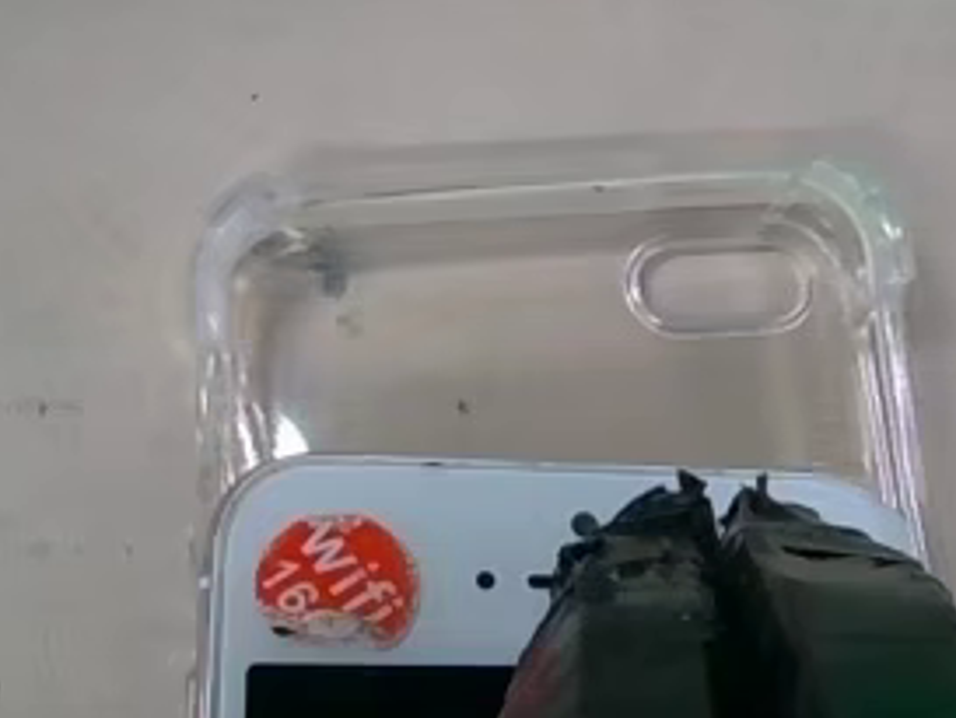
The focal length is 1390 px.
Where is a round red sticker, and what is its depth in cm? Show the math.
Pixel: (334, 576)
Opposite edges: (257, 570), (417, 585)
Apparent size = √((417 − 257)² + (585 − 570)²) = 161 px
Real size ≈ 1.1 cm
Distance = focal length × real size ÷ apparent size = 1390 × 1.1 ÷ 161 = 9.5 cm
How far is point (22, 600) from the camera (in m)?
0.10
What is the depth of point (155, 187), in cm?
10.7
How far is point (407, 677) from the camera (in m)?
0.09
